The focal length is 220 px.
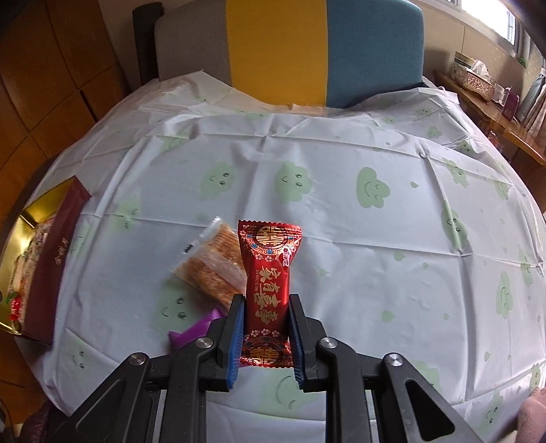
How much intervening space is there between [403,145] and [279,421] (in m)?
0.392

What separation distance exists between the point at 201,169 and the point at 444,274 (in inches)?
12.78

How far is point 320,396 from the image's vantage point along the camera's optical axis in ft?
0.425

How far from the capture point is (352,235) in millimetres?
215

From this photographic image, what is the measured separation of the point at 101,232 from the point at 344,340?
1.020ft

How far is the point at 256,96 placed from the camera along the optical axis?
788 mm

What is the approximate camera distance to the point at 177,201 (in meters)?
0.255

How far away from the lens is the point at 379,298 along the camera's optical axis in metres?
0.175

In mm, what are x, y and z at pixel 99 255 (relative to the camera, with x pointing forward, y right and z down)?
(213, -216, 37)

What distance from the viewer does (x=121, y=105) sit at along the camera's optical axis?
0.619 metres

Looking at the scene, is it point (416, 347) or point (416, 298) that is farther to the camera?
point (416, 298)

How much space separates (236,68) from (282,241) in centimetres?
87.3

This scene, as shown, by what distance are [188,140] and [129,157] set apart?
10.8 cm

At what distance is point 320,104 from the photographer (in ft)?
2.496

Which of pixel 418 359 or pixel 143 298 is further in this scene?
pixel 143 298

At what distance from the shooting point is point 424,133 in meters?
0.464

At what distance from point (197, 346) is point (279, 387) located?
113mm

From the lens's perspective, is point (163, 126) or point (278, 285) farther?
point (163, 126)

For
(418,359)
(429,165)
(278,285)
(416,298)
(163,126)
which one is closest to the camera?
(278,285)

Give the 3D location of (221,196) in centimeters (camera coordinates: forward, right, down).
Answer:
(25.5, -6.1, -3.0)

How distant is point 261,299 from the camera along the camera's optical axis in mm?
102

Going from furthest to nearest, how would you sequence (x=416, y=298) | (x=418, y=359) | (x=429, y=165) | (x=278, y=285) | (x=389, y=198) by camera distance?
(x=429, y=165), (x=389, y=198), (x=416, y=298), (x=418, y=359), (x=278, y=285)

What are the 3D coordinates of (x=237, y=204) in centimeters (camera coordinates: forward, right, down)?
(24.6, -4.0, -2.0)
